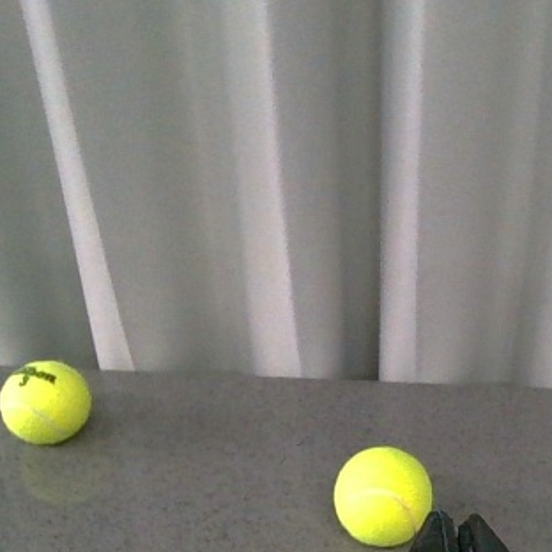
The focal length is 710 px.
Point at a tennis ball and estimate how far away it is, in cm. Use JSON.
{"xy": [45, 397], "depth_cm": 55.4}
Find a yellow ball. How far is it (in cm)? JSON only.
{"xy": [383, 490], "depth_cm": 45.8}
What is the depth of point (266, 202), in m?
0.599
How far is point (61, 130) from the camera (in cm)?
56.2
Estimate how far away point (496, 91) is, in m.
0.554
